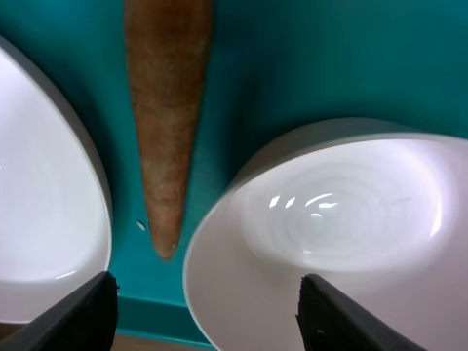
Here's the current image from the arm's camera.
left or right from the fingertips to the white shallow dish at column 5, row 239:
left
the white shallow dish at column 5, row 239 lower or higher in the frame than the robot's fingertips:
higher
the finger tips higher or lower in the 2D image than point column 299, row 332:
higher
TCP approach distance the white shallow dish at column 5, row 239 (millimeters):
79
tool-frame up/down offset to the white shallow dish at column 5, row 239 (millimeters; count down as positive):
40
